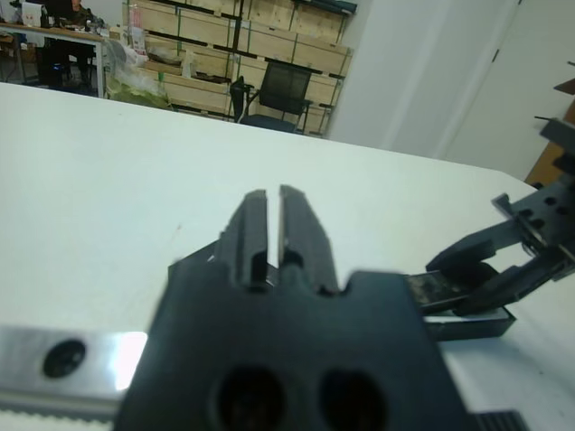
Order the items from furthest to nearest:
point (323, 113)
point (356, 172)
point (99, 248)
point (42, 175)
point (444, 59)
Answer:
point (323, 113), point (444, 59), point (356, 172), point (42, 175), point (99, 248)

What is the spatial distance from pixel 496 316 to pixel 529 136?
2.663 metres

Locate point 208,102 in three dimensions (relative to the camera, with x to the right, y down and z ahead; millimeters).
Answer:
(-823, -1177, 2741)

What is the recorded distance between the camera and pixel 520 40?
228.0cm

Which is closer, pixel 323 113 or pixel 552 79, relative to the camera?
pixel 552 79

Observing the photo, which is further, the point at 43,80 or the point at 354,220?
the point at 43,80

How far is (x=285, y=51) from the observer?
281.2 centimetres

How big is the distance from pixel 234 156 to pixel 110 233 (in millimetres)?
268

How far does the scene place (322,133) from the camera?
10.850 feet

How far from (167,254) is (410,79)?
316.9cm

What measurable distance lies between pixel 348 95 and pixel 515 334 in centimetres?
300.3

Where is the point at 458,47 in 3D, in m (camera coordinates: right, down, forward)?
(1.610, -1.583, 2.558)

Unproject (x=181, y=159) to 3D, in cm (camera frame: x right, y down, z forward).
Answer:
(-16.1, -8.5, 39.6)

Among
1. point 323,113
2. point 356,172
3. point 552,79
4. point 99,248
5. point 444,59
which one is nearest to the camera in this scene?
point 99,248

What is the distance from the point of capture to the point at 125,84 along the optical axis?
2147 millimetres

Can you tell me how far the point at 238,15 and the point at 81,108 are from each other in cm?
275.6

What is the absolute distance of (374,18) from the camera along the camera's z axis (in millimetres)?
2529

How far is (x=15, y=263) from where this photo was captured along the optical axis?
7.03 inches

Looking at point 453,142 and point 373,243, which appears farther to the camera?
point 453,142

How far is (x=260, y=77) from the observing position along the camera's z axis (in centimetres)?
285.8

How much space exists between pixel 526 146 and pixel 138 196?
2.801 m

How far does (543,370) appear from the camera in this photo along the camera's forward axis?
20.9 centimetres

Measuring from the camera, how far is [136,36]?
8.317ft
